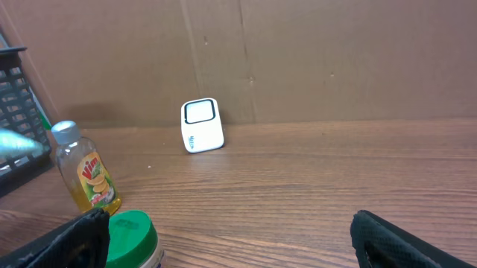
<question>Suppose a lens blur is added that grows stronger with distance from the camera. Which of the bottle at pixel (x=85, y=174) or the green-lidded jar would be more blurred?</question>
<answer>the bottle</answer>
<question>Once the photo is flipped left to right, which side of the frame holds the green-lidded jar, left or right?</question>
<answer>right</answer>
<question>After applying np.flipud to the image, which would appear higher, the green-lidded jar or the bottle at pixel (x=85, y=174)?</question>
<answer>the green-lidded jar</answer>
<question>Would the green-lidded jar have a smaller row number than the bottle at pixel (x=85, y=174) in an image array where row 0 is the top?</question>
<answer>no</answer>
